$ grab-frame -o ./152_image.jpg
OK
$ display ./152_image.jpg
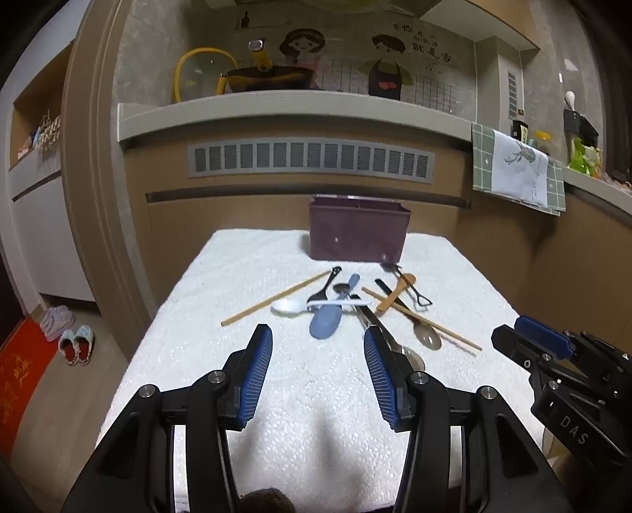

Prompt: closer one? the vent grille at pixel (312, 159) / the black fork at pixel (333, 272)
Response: Of the vent grille at pixel (312, 159) and the black fork at pixel (333, 272), the lower depth value goes to the black fork.

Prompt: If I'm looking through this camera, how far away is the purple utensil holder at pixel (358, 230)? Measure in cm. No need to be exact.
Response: As far as I can tell, the purple utensil holder at pixel (358, 230) is 43 cm from the camera.

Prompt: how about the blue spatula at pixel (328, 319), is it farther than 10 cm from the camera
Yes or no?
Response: yes

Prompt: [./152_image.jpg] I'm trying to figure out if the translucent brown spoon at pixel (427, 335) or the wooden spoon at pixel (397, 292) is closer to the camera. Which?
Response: For the translucent brown spoon at pixel (427, 335) versus the wooden spoon at pixel (397, 292), closer to the camera is the translucent brown spoon.

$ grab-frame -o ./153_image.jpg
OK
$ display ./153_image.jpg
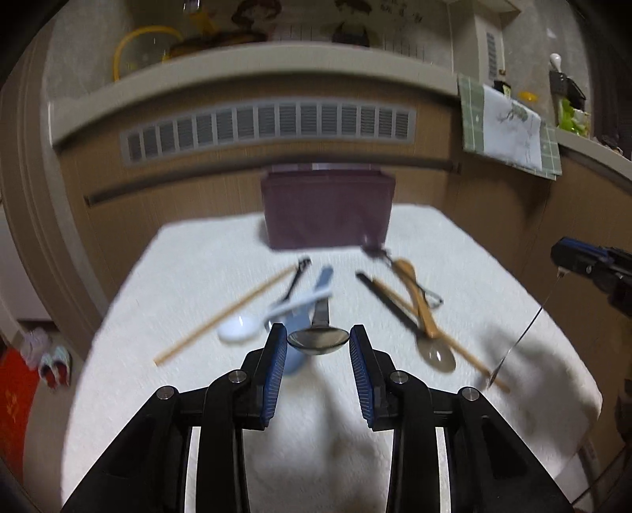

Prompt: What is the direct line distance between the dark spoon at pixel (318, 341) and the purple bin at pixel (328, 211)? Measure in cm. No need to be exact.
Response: The purple bin at pixel (328, 211) lies at a distance from the dark spoon at pixel (318, 341) of about 22 cm.

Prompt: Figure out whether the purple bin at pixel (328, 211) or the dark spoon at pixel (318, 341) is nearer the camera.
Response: The dark spoon at pixel (318, 341) and the purple bin at pixel (328, 211) differ in depth, and the closer of them is the dark spoon.

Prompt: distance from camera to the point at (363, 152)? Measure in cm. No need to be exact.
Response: The point at (363, 152) appears at a camera distance of 43 cm.

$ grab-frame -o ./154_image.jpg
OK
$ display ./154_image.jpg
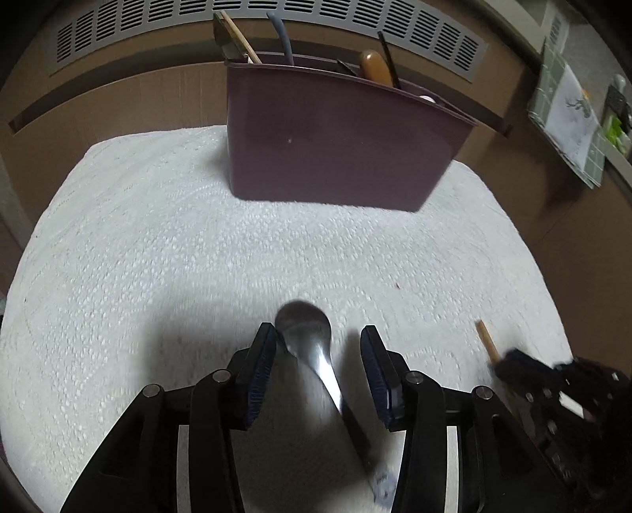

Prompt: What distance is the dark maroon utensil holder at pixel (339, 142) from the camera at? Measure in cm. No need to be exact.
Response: Along the camera's viewing axis, the dark maroon utensil holder at pixel (339, 142) is 15 cm out.

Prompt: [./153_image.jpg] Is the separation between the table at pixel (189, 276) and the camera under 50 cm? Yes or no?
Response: yes

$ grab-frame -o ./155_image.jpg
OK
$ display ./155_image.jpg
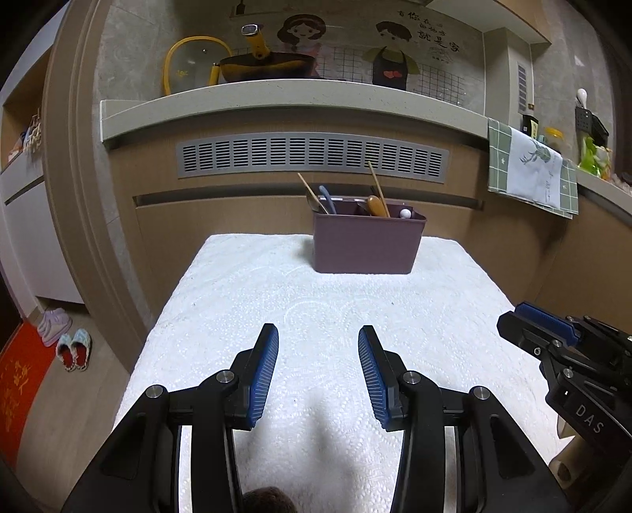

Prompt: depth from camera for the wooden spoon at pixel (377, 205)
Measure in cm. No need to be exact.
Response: The camera is separated from the wooden spoon at pixel (377, 205) by 38 cm.

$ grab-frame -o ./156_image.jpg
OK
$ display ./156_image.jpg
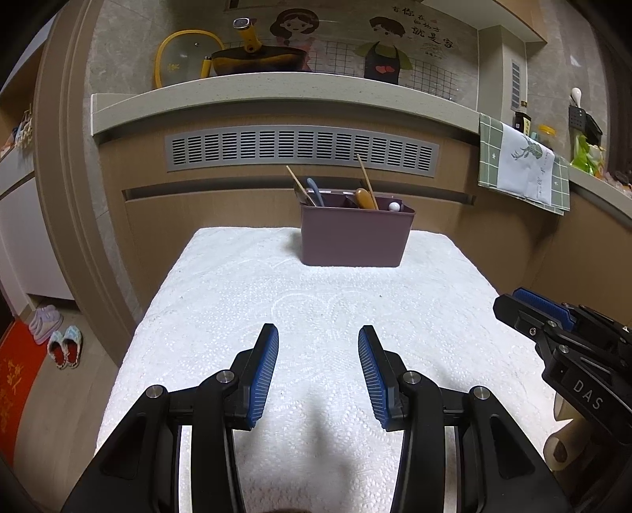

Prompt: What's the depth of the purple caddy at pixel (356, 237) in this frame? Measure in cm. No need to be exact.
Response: In camera coordinates, the purple caddy at pixel (356, 237) has a depth of 38 cm.

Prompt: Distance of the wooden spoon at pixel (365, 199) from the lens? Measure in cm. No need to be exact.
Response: The wooden spoon at pixel (365, 199) has a depth from the camera of 38 cm.

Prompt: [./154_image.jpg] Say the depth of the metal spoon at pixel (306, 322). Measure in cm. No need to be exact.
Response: From where the picture was taken, the metal spoon at pixel (306, 322) is about 13 cm away.

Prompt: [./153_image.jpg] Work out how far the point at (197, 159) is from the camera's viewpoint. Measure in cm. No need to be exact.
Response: The point at (197, 159) has a depth from the camera of 38 cm.

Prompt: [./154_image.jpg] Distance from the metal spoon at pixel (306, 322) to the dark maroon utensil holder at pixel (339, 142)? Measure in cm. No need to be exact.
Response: Straight-line distance, the dark maroon utensil holder at pixel (339, 142) to the metal spoon at pixel (306, 322): 12 cm.

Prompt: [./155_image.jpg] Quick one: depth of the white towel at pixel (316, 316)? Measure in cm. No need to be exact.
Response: Looking through the camera, the white towel at pixel (316, 316) is about 32 cm away.

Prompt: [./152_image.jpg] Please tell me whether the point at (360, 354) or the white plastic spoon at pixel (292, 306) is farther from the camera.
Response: Of the point at (360, 354) and the white plastic spoon at pixel (292, 306), the one with the larger depth is the white plastic spoon at pixel (292, 306).

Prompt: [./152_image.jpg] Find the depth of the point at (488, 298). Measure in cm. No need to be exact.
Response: The point at (488, 298) has a depth from the camera of 36 cm.

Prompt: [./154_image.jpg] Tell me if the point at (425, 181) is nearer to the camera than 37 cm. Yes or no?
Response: yes

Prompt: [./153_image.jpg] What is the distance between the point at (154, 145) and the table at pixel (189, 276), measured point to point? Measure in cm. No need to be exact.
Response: In the real scene, the point at (154, 145) and the table at pixel (189, 276) are separated by 28 cm, point to point.

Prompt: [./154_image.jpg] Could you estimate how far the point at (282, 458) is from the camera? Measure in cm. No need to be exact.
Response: The z-distance from the camera to the point at (282, 458) is 9 cm.

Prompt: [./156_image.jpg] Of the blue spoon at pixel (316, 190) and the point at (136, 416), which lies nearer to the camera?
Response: The nearer to the camera, of the blue spoon at pixel (316, 190) and the point at (136, 416), is the point at (136, 416).

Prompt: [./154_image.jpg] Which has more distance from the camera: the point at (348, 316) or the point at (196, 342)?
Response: Looking at the point at (196, 342) and the point at (348, 316), the one further back is the point at (348, 316).

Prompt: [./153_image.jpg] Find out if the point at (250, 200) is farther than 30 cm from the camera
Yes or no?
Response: yes

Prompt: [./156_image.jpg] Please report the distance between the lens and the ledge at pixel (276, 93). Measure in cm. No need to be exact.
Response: From where the picture was taken, the ledge at pixel (276, 93) is about 35 cm away.

